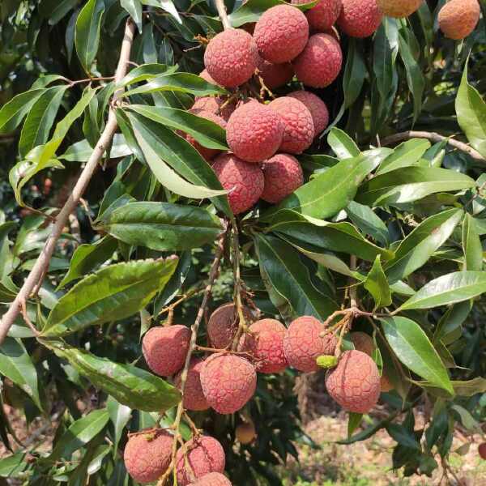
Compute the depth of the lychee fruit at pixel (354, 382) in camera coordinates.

20.3 in.

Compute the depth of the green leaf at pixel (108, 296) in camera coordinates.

18.7 in.

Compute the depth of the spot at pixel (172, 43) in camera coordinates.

28.9 in.

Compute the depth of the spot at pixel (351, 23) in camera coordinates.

24.7 in.

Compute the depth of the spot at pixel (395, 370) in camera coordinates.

24.1 in.

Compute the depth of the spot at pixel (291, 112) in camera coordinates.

22.5 in.

